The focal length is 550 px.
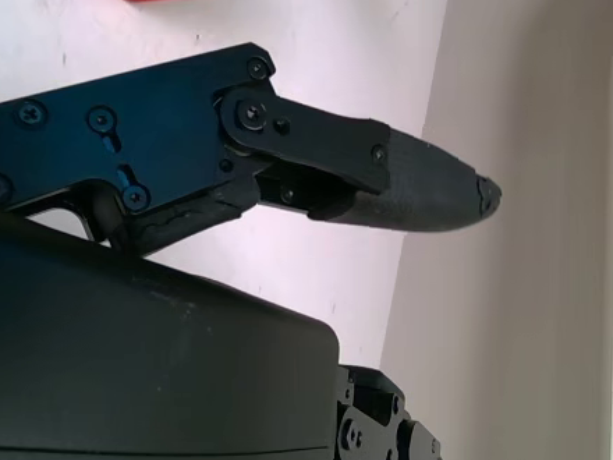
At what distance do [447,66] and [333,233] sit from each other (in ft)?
2.151

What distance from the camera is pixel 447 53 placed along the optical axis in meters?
1.053

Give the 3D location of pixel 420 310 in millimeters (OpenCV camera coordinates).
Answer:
(187, 131, 922)

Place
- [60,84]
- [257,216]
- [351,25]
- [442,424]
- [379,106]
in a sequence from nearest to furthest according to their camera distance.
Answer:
[60,84] < [257,216] < [351,25] < [379,106] < [442,424]

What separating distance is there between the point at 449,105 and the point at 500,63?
0.130m

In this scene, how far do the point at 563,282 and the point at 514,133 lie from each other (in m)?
0.278

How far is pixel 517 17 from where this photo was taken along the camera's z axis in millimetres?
1047

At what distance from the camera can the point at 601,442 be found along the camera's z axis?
2.576 feet

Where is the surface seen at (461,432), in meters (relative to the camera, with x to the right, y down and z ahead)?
(0.233, 0.304, 0.850)

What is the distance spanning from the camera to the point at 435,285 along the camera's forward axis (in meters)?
0.929

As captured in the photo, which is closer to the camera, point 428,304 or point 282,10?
point 282,10

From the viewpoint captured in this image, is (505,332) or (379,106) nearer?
(379,106)

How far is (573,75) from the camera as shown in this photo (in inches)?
38.82

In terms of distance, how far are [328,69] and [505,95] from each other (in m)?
0.650

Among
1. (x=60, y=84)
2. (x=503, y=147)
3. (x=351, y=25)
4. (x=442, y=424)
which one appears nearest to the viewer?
(x=60, y=84)

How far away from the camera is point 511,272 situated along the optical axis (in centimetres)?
90.4

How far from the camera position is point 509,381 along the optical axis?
33.52 inches

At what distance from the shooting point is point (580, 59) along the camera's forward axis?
0.991 m

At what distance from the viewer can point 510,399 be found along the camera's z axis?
33.18 inches

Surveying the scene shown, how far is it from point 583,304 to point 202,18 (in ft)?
2.525

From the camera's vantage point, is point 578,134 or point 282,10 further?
point 578,134

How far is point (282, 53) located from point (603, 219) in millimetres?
711

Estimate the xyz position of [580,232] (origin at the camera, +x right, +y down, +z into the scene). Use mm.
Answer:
(441, 2, 893)
